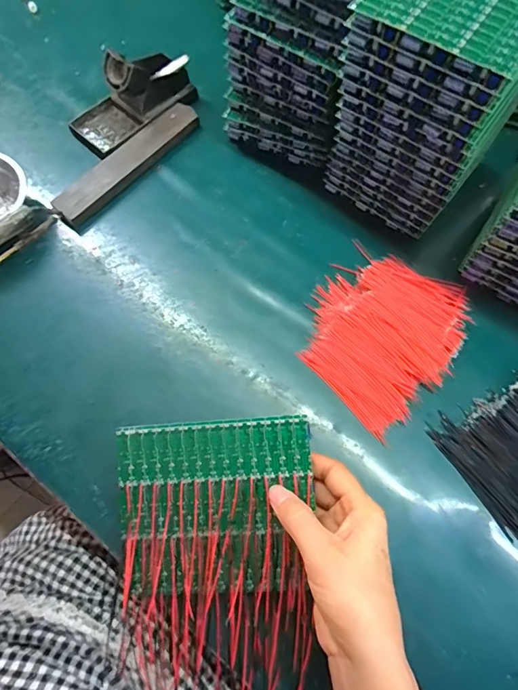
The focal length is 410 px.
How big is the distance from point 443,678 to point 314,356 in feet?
0.870

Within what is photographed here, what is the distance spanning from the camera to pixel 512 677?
0.302m

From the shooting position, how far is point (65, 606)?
0.341 meters

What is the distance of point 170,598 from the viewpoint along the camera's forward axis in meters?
0.305

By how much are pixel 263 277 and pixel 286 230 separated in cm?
6.7

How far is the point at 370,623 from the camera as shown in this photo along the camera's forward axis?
23.3 centimetres

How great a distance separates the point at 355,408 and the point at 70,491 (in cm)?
25.9

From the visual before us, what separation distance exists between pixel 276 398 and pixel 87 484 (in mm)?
180

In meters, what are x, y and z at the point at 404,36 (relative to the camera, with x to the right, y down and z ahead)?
(0.103, -0.218, 0.289)

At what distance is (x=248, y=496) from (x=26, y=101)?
0.548 m

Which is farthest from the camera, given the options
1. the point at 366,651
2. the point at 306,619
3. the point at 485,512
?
the point at 485,512

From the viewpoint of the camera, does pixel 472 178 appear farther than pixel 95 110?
Yes

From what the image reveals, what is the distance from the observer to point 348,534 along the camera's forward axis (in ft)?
0.875

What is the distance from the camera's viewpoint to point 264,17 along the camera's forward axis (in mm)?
366

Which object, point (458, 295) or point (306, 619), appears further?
point (458, 295)

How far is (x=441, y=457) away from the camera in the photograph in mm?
359

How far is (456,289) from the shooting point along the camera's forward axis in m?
0.424

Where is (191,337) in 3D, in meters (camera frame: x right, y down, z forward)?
(-0.067, -0.008, 0.405)

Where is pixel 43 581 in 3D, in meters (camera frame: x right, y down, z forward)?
(-0.190, 0.210, 0.362)

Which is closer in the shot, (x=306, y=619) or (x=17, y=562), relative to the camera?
(x=306, y=619)

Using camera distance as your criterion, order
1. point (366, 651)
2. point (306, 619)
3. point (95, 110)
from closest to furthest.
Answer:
point (366, 651), point (306, 619), point (95, 110)

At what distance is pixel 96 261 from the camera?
1.421 ft

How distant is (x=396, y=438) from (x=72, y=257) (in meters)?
0.373
